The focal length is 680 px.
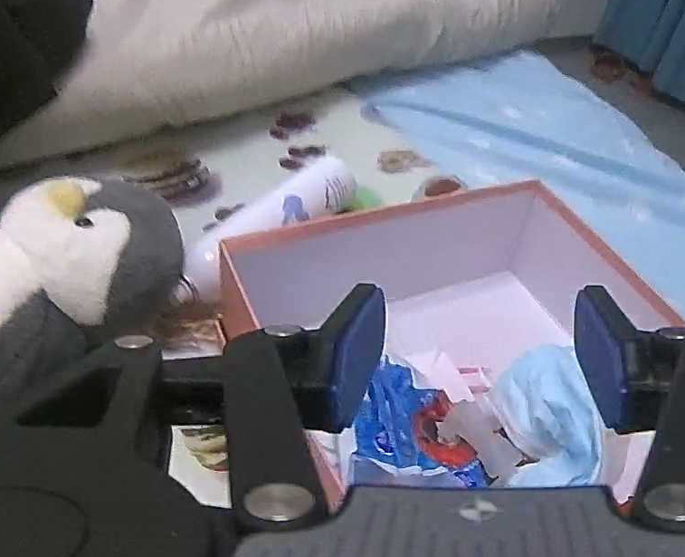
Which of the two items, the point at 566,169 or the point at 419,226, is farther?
the point at 566,169

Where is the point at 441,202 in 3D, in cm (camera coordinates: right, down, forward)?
(8.4, -6.5, 57.2)

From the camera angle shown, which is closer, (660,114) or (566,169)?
(566,169)

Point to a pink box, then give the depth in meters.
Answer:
(447, 209), 0.581 meters

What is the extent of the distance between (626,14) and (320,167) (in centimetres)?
207.1

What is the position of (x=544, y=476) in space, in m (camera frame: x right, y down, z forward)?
(0.137, 0.147, 0.458)

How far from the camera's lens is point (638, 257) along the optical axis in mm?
723

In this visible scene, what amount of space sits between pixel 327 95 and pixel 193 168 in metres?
0.236

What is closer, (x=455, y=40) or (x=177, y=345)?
(x=177, y=345)

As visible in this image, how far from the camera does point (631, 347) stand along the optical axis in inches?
4.19

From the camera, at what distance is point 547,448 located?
1.562 ft

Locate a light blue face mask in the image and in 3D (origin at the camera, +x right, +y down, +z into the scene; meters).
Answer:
(556, 408), at (0.153, 0.100, 0.479)

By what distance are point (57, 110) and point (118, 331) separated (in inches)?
9.25

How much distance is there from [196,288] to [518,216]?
0.305 m

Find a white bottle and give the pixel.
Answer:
(284, 209)

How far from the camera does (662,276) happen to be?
70.2 centimetres

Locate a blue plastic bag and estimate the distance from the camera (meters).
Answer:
(397,413), 0.456 meters

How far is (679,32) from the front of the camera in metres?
2.036

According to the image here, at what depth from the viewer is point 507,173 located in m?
0.805

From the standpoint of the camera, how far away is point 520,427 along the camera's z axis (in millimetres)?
490

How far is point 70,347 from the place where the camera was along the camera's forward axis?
1.611 feet
